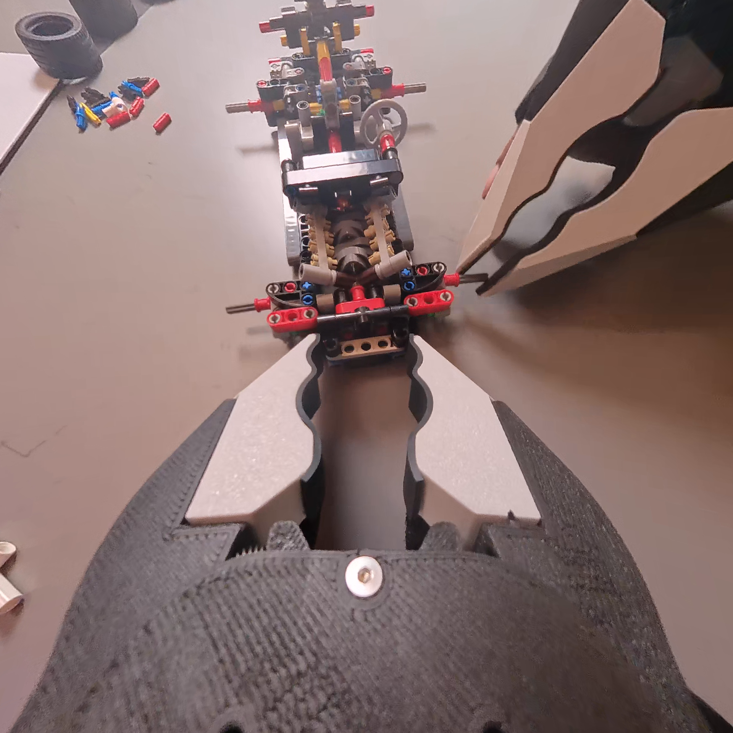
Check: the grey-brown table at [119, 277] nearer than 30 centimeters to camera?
yes
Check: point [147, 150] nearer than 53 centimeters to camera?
yes
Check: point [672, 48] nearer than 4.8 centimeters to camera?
no
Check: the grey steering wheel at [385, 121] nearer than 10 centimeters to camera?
no
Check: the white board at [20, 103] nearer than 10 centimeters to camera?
no
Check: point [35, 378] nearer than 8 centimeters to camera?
no
